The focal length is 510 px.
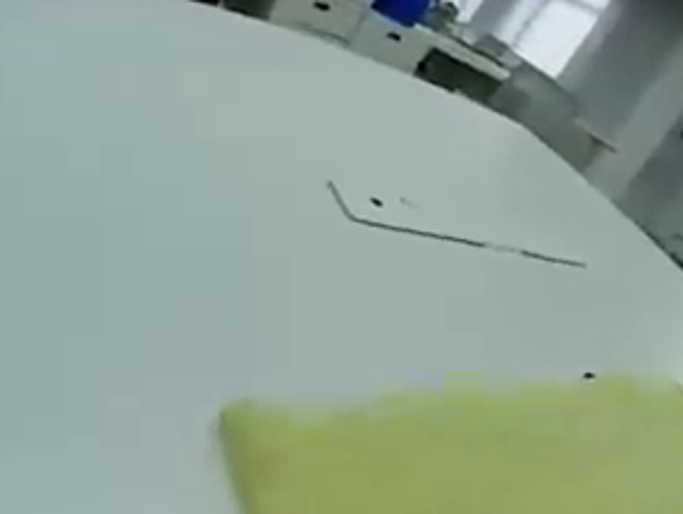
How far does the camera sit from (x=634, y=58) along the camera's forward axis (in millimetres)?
3681

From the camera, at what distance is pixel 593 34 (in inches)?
187.83

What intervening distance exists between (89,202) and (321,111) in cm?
32.1

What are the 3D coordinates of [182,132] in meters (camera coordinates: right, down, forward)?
(-0.117, -0.090, 0.345)

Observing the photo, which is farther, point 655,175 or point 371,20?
point 655,175

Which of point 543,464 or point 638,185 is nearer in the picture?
point 543,464

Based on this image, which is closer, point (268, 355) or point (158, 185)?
point (268, 355)

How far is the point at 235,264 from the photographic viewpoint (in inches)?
9.88

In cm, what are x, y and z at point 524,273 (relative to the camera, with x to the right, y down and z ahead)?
(15.1, 1.2, 40.1)

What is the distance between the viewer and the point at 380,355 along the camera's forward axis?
9.46 inches

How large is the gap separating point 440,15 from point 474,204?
17.517 feet

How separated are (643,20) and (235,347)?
16.073ft

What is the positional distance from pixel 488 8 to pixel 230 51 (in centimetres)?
652.1

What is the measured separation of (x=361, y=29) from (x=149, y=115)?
2092 millimetres

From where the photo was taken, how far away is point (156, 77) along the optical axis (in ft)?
1.352

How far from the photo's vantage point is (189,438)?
0.162 m

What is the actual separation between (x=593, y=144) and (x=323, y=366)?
3.957 meters

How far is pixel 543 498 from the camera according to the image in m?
0.193

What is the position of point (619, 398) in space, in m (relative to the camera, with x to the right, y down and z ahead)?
(0.185, 0.094, 0.293)

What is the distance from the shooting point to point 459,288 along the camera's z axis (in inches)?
12.99

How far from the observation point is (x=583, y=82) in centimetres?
409.1

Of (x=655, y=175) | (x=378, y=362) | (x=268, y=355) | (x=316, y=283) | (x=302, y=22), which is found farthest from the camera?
(x=655, y=175)

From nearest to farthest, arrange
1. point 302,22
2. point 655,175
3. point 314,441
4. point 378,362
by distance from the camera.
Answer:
1. point 314,441
2. point 378,362
3. point 302,22
4. point 655,175
